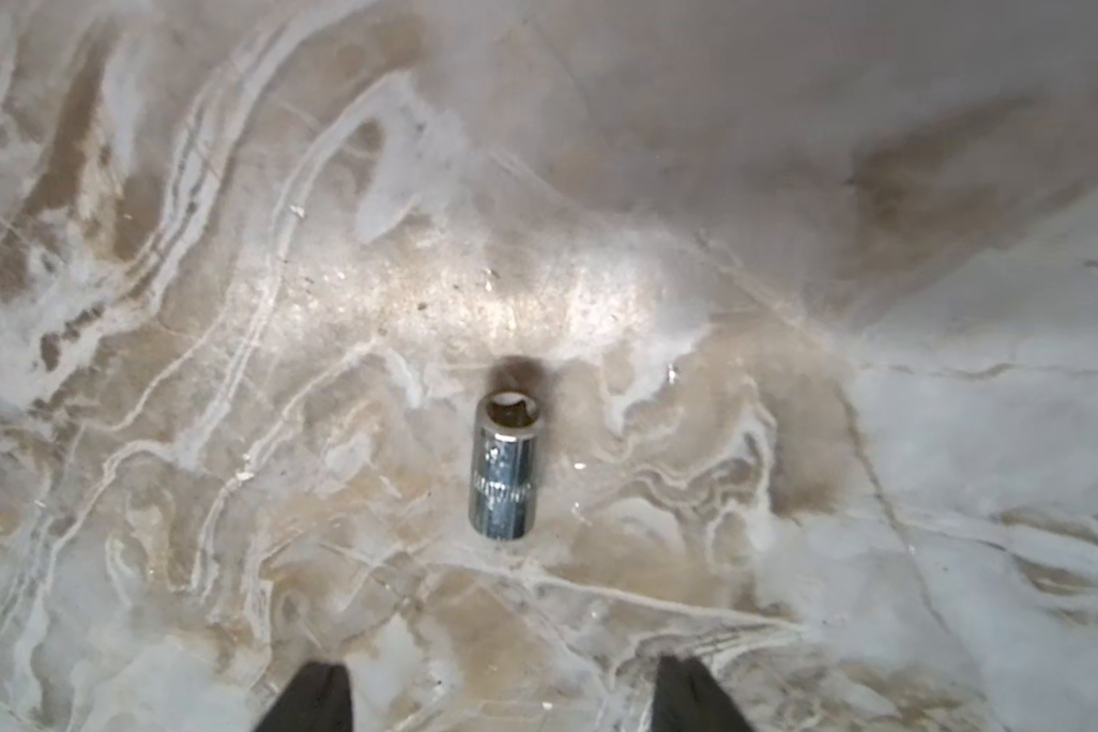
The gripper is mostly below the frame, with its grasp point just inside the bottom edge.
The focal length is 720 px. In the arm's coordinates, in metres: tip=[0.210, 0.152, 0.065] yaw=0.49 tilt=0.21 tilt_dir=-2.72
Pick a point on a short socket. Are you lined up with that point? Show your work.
Short socket: pixel (509, 413)
Spot straight below the gripper: (567, 437)
Offset right in the image ~ -0.010 m
Offset up in the image ~ 0.010 m
Image right, in the arm's axes = (cos(yaw), sin(yaw)) = (cos(0.49), sin(0.49)) = (0.882, 0.471)
Image up, in the arm's axes = (-sin(yaw), cos(yaw)) = (-0.471, 0.882)
Move = offset right * image right + offset up * image up = -0.010 * (0.882, 0.471) + 0.010 * (-0.471, 0.882) = (-0.014, 0.004) m
Target = tip + move = (0.210, 0.152) + (-0.014, 0.004) = (0.196, 0.156) m
Distance to move = sqrt((-0.014)**2 + 0.004**2) = 0.015 m
Lined up (within 0.02 m)? 0.015 < 0.02, so yes
